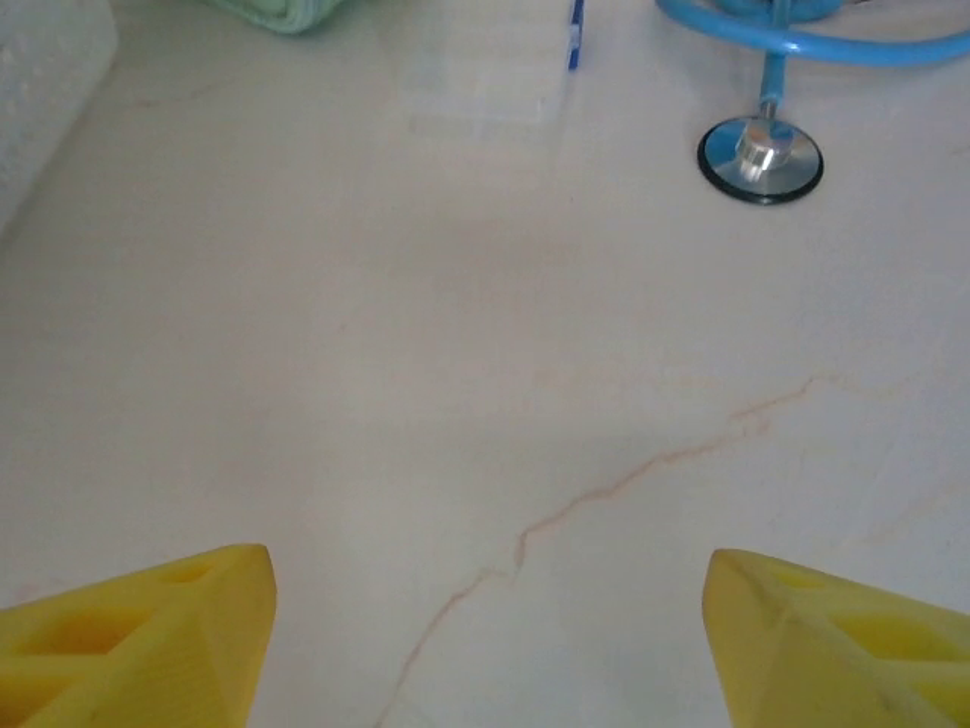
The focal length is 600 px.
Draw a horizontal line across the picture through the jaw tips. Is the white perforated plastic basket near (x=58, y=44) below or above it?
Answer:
above
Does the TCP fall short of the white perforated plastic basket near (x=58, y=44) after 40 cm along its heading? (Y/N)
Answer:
N
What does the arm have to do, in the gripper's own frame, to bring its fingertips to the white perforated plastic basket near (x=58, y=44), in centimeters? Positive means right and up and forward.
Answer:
[-16.8, 8.0, 19.1]
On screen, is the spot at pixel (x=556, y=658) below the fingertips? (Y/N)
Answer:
Y
